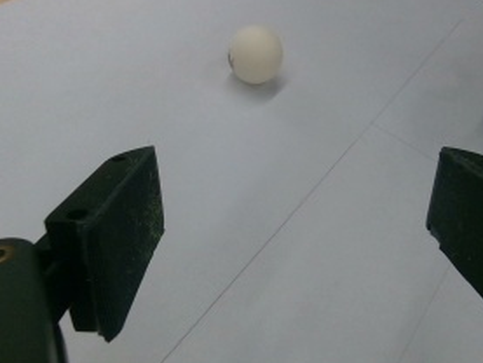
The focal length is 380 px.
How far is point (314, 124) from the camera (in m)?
0.272
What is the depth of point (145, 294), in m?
0.195
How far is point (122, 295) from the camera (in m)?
0.084
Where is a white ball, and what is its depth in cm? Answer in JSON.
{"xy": [255, 51], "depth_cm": 25.7}
